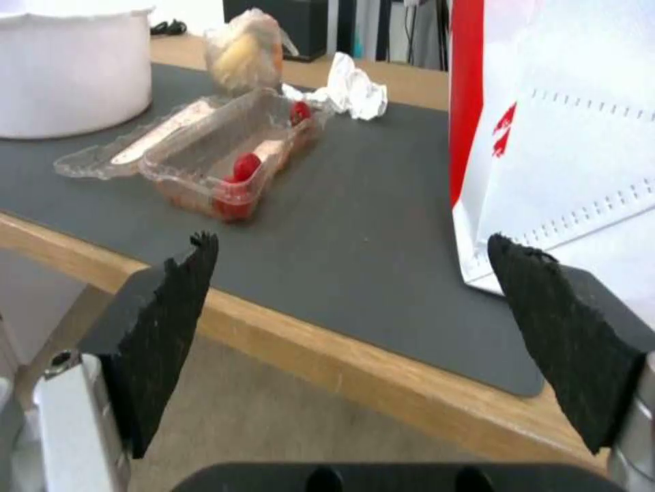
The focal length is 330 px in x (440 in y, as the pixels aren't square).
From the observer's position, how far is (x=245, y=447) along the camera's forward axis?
3.352 feet

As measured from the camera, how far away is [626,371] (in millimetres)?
72

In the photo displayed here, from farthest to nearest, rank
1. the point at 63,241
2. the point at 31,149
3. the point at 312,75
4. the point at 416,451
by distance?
the point at 416,451 → the point at 312,75 → the point at 31,149 → the point at 63,241

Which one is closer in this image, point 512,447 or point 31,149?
point 512,447

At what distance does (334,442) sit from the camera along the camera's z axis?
1.045 metres

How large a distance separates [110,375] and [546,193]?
0.209 meters

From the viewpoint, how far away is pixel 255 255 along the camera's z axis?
0.236 m

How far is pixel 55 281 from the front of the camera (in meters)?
1.229

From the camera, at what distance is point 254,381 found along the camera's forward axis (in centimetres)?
117.3

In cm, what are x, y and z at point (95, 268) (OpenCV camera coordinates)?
(-16.6, 1.3, 23.4)

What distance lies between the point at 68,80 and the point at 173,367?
361 mm

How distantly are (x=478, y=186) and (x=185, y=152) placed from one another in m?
0.243

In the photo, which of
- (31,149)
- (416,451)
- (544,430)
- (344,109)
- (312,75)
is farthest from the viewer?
(416,451)

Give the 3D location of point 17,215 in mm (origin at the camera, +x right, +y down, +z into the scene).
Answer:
(-240, -17, 253)

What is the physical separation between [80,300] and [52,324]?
0.146m

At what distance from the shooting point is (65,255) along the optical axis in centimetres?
24.0

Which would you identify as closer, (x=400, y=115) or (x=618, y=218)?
(x=618, y=218)

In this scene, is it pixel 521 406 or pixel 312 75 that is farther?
pixel 312 75

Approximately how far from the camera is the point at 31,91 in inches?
12.75

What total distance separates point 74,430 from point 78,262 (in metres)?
0.227

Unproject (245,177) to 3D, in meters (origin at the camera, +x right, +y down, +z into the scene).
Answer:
(-0.066, -0.040, 0.265)

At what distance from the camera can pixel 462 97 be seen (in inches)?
8.88

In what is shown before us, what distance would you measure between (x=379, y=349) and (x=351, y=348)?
0.015 metres
